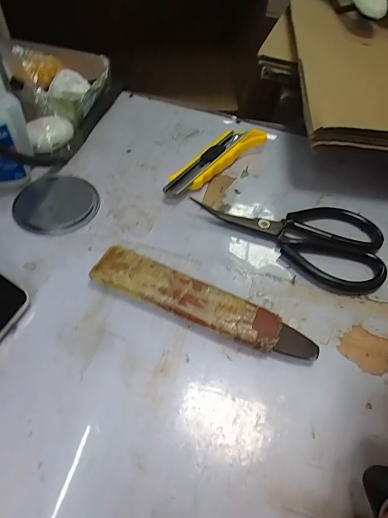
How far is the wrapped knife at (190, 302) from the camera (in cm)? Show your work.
Edge pixels: (99, 260), (318, 355)
Actual size across the view ≈ 19.3 cm
Size in the image = √((318 − 99)² + (355 − 260)²) = 239 px
Focal length ≈ 340 px
Distance = focal length × actual size / size in the image = 340 × 19.3 / 239 = 27.5 cm
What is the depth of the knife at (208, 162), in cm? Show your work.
Edge pixels: (165, 195), (256, 129)
Actual size across the view ≈ 12.6 cm
Size in the image = √((256 − 165)² + (195 − 129)²) = 112 px
Distance = focal length × actual size / size in the image = 340 × 12.6 / 112 = 38.2 cm
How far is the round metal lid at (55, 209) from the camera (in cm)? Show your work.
Edge pixels: (12, 205), (99, 205)
Actual size across the view ≈ 8.8 cm
Size in the image = 99 − 12 = 87 px
Distance = focal length × actual size / size in the image = 340 × 8.8 / 87 = 34.4 cm
